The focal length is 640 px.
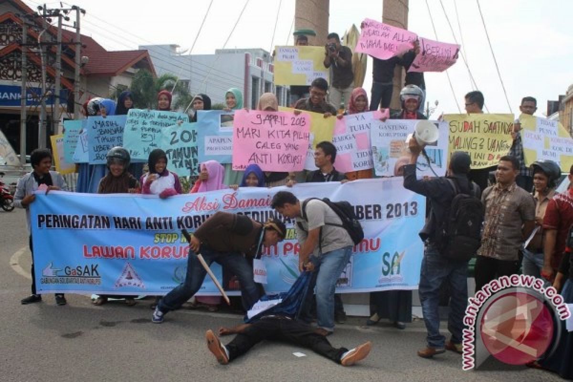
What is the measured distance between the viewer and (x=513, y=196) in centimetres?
575

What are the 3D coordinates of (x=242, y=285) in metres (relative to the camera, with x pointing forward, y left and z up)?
(6.48, 0.45, -0.96)

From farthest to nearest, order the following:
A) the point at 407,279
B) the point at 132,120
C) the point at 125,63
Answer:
the point at 125,63
the point at 132,120
the point at 407,279

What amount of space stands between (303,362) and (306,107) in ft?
12.6

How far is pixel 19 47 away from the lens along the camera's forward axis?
3647 centimetres

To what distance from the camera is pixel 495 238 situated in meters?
5.80

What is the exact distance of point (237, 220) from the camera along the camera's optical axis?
614 centimetres

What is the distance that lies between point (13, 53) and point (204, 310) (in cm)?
3457

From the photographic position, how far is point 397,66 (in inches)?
417

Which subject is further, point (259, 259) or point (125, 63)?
point (125, 63)

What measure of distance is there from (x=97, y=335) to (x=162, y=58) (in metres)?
71.0

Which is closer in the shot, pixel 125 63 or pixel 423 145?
pixel 423 145

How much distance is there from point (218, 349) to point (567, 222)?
121 inches

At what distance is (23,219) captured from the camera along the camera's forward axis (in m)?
17.6

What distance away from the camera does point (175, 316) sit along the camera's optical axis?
22.1 ft

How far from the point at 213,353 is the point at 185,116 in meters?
4.14

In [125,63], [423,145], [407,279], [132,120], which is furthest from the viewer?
[125,63]

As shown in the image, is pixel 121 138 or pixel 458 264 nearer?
pixel 458 264

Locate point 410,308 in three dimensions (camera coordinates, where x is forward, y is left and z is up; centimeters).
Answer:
(659, -128, -121)

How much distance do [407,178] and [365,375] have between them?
5.57 ft

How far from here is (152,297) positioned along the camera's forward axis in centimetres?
765

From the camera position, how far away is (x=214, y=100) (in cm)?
7869

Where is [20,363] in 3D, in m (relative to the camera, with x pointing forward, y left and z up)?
(5.07, 2.10, -1.37)
